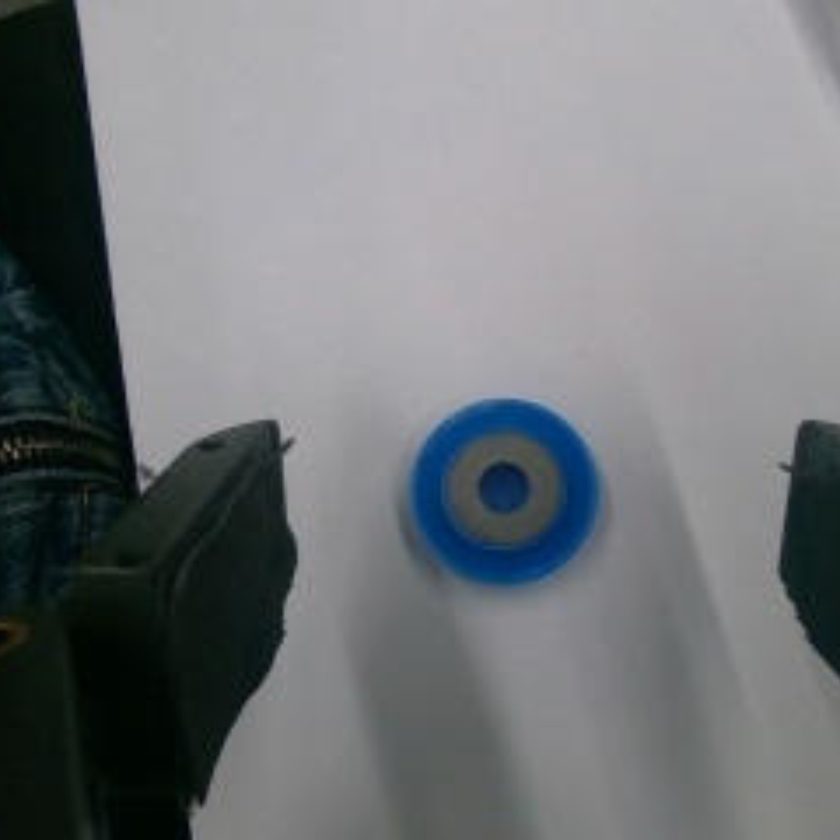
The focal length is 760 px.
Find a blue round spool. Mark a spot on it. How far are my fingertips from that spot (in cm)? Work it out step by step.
Where the fingertips would meet: pixel (528, 464), depth: about 11.2 cm
Blue round spool: pixel (502, 565), depth: about 11.6 cm
Forward = object depth - fingertip depth = 11.6 - 11.2 = 0.4 cm
Right of the fingertips: about -0.4 cm
Down from the fingertips: about 1.6 cm
Total distance = sqrt(forward^2 + right^2 + down^2) = sqrt(0.4^2 + (-0.4)^2 + 1.6^2) = 1.7 cm
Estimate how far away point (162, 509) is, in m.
0.072
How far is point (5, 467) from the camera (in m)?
0.173
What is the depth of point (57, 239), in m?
0.235
